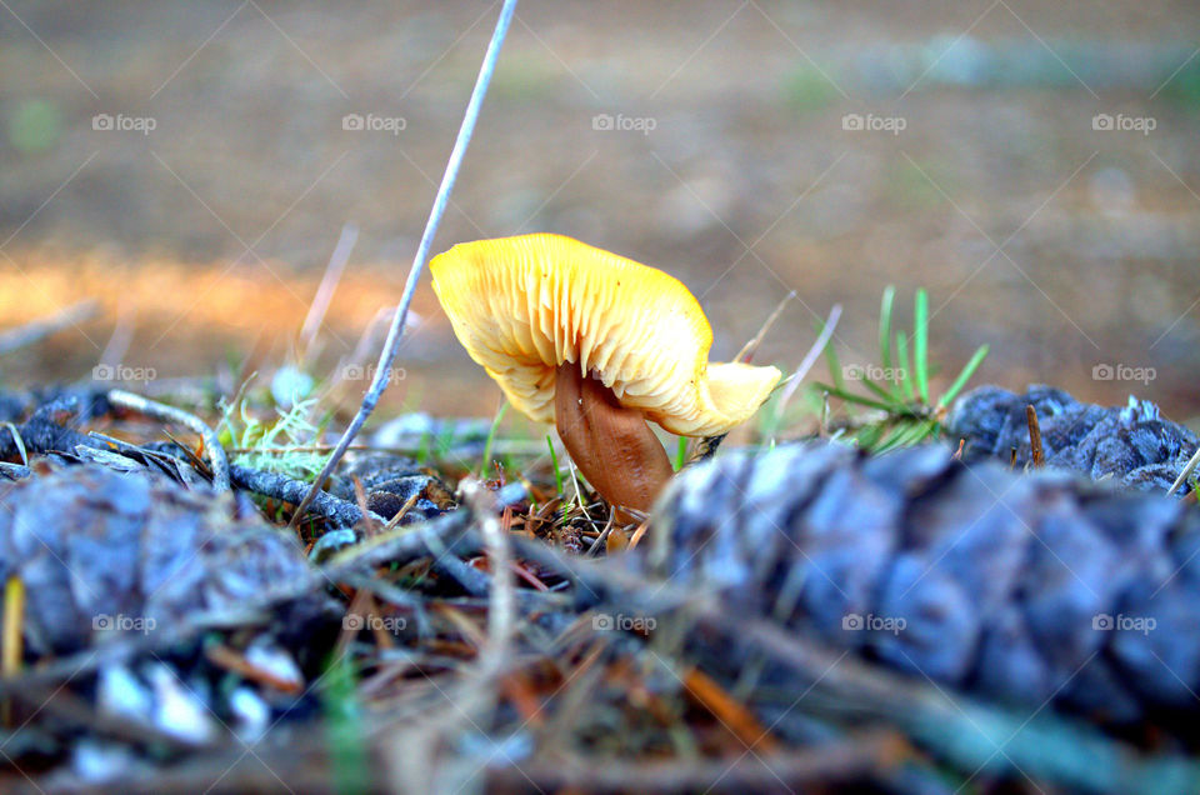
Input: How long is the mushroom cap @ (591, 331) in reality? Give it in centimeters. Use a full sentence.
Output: At its longest, the mushroom cap @ (591, 331) measures roughly 5 cm.
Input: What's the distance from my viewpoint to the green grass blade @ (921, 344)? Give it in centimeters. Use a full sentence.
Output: From where the picture was taken, the green grass blade @ (921, 344) is about 17 cm away.
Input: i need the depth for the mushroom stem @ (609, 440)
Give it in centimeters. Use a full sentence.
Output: The z-distance from the camera to the mushroom stem @ (609, 440) is 15 cm.
